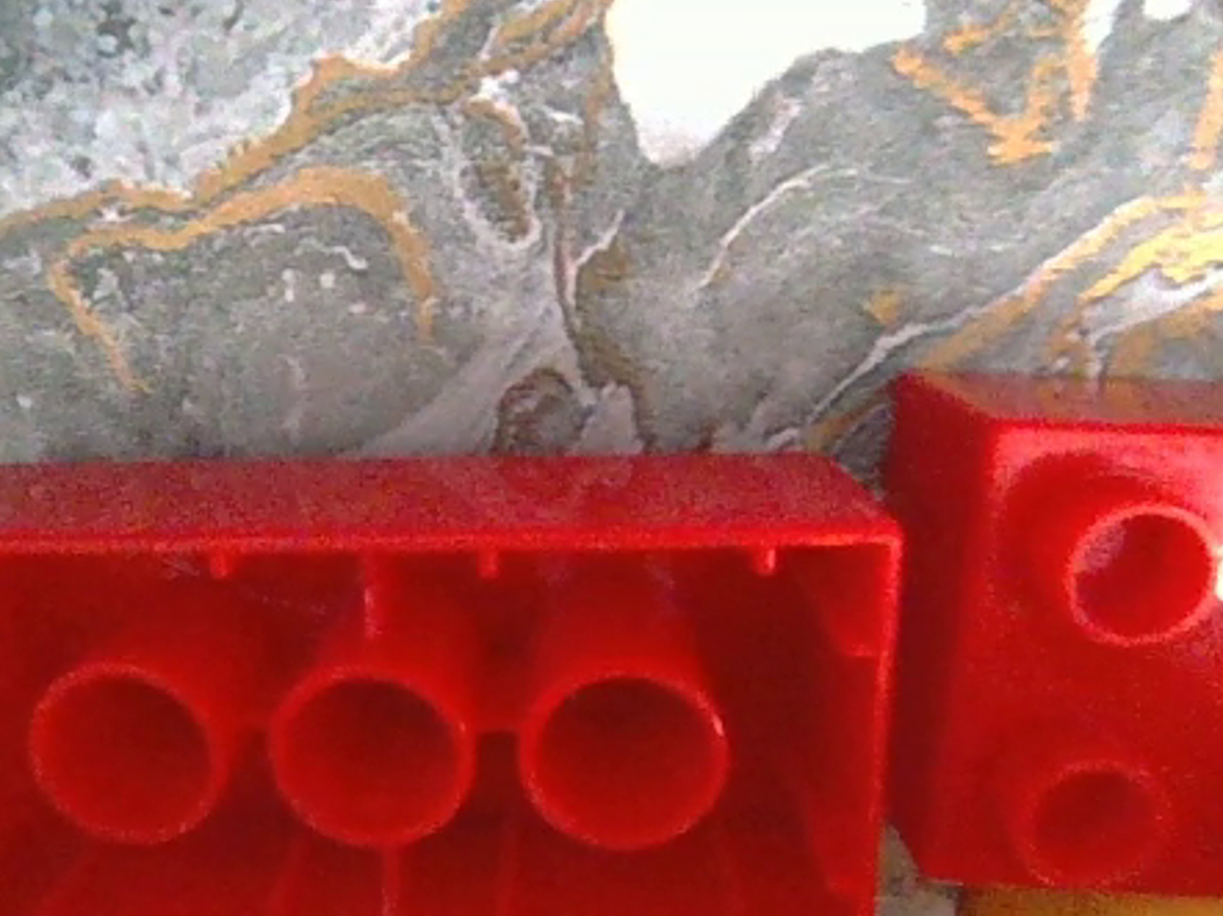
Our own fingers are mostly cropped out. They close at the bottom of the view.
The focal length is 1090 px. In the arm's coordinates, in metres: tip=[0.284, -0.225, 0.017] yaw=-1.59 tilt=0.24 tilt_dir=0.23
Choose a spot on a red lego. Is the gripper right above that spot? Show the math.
Red lego: at (1130, 707)
Going straight down, the gripper lands at: (504, 889)
Gap right in the picture ≈ 0.041 m
Gap up in the picture ≈ 0.026 m
Picture right, in the arm's axes = (cos(yaw), sin(yaw)) = (cos(-1.59), sin(-1.59)) = (-0.019, -1.000)
Picture up, in the arm's axes = (-sin(yaw), cos(yaw)) = (1.000, -0.019)
Move = gap right × picture right + gap up × picture up = 0.041 × (-0.019, -1.000) + 0.026 × (1.000, -0.019) = (0.025, -0.041) m
New position = tip + move = (0.284, -0.225) + (0.025, -0.041) = (0.309, -0.266) m
Length of the move = √(0.025² + (-0.041)²) = 0.048 m
Lined up (within 0.02 m)? 0.048 ≥ 0.02, so no
